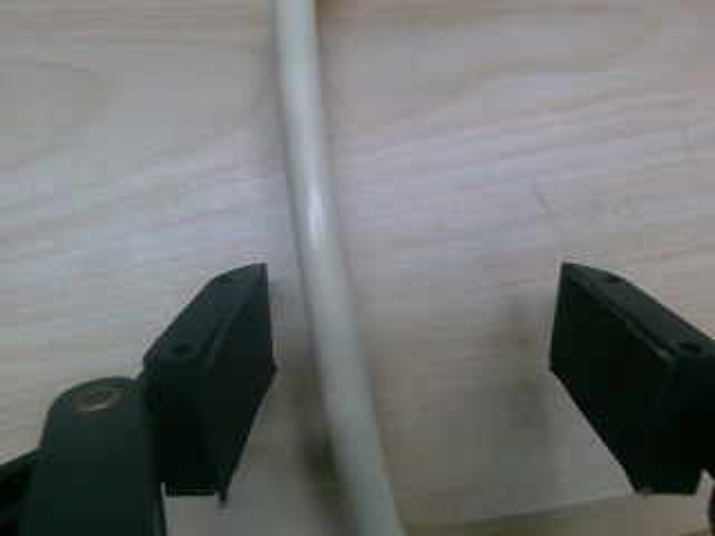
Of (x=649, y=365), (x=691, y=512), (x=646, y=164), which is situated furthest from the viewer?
(x=646, y=164)

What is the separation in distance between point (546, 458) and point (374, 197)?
0.071 metres

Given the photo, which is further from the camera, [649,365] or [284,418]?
[284,418]

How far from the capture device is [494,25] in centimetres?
12.0

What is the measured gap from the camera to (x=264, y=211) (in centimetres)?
11.0

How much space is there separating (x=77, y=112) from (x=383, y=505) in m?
0.107

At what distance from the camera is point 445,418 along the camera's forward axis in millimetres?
107

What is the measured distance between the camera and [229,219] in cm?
10.9

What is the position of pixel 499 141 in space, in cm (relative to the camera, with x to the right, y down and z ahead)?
(3.4, -3.1, 11.6)

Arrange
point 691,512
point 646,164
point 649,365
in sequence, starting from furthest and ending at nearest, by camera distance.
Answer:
point 646,164 → point 691,512 → point 649,365

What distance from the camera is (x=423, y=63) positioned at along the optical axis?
117mm

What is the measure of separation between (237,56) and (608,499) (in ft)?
0.436

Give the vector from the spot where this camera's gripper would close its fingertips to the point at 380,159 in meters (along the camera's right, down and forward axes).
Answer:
(-0.006, -0.033, 0.000)

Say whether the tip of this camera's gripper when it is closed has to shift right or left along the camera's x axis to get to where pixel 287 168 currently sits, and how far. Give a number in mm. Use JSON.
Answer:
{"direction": "left", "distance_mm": 27}

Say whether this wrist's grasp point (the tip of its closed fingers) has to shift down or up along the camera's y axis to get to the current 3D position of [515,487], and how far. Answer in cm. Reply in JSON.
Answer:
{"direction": "down", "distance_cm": 4.1}

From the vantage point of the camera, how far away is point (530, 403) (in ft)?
0.358

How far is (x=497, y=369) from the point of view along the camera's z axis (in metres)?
0.110

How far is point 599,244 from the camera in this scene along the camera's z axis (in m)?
0.115

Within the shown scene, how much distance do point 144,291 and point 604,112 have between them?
0.386 feet

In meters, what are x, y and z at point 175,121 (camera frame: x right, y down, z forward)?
(-0.041, -0.033, 0.111)

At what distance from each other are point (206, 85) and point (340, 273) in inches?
2.15

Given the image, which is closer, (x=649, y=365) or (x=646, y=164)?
(x=649, y=365)

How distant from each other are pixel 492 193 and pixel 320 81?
4.7 centimetres

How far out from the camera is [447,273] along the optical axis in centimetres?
11.1

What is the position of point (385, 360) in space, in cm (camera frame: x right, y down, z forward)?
(0.6, 2.1, 10.8)

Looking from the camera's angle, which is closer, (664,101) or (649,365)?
(649,365)

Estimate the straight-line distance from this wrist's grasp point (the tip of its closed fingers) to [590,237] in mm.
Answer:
47
